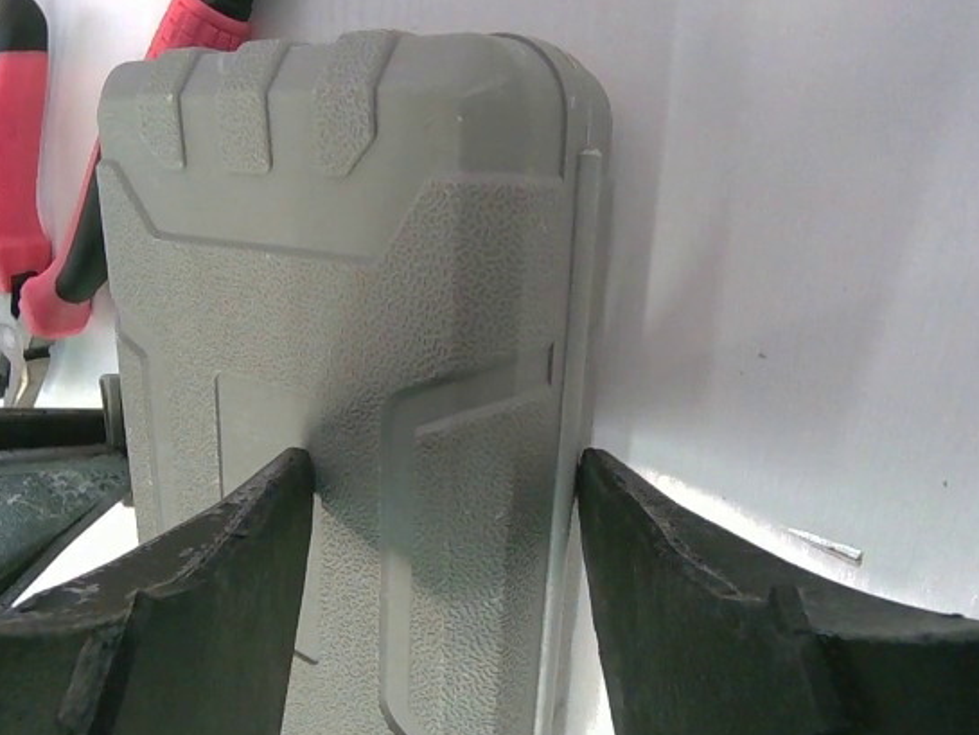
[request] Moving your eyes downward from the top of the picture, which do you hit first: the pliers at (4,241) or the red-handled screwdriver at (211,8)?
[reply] the red-handled screwdriver
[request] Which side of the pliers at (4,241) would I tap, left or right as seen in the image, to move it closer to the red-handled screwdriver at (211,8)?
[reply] left
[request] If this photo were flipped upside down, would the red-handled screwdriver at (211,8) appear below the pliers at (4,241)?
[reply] yes
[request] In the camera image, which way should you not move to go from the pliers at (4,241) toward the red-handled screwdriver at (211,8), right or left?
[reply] left
